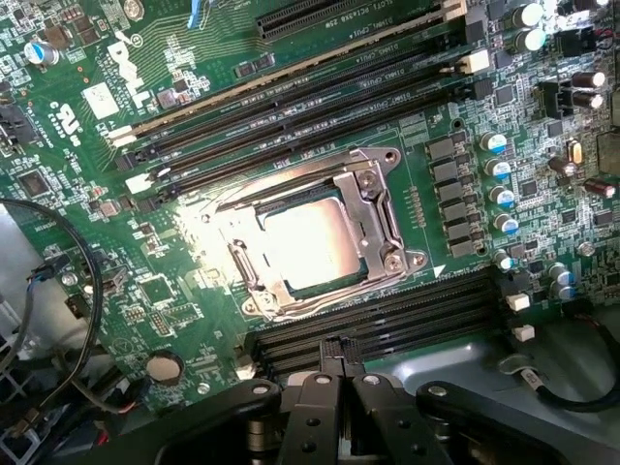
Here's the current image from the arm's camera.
what's the real distance the spot at (35, 21) to the socket at (383, 218)
=> Around 17.3 centimetres, point to point.
what's the real distance the motherboard at (144, 145) to the cpu at (310, 244)
=> Around 9.1 centimetres, point to point.
what's the real distance the spot at (569, 361) to the spot at (573, 183)
=> Around 8.9 centimetres, point to point.
